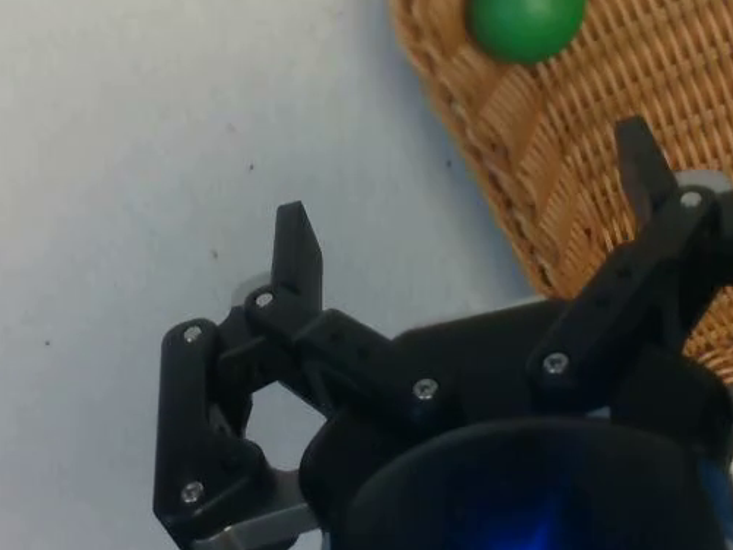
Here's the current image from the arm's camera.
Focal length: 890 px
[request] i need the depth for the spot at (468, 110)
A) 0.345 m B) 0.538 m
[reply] A) 0.345 m
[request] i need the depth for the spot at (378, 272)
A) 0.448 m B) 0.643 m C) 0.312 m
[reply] A) 0.448 m
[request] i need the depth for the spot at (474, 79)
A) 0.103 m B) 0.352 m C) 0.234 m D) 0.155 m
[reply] B) 0.352 m
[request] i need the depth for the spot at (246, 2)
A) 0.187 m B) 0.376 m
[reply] B) 0.376 m
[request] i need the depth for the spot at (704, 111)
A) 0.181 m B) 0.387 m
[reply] B) 0.387 m
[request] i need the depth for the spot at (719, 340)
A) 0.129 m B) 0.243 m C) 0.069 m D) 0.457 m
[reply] D) 0.457 m
